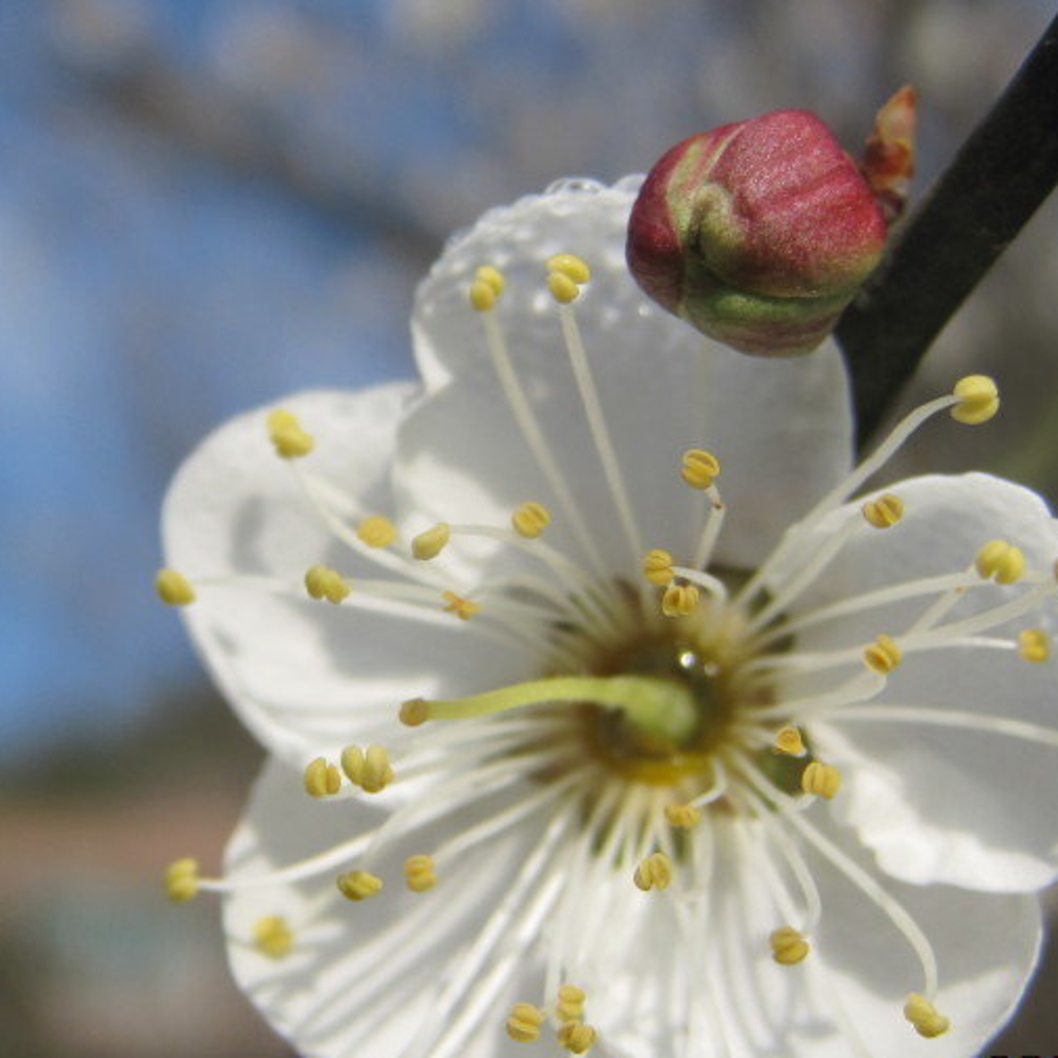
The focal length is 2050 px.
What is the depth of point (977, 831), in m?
0.048
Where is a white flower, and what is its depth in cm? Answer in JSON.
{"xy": [645, 711], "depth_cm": 5.3}
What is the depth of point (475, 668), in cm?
5.4
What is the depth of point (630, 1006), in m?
0.050
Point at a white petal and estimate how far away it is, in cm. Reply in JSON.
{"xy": [803, 1008], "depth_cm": 4.9}
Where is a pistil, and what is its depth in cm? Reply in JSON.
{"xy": [619, 695], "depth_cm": 5.1}
